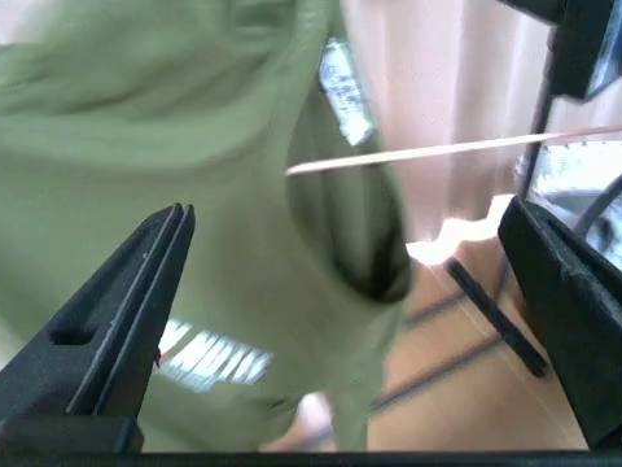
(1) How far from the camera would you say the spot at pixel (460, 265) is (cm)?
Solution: Approx. 128.9cm.
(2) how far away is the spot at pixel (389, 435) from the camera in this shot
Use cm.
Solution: Approx. 103.8cm.
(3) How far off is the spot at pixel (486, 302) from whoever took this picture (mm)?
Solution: Approx. 1184mm.
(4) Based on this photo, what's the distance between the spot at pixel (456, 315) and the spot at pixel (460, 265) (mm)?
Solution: Approx. 168mm.
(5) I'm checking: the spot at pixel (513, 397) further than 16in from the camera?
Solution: Yes.
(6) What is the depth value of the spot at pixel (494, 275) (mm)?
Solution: Approx. 1231mm.
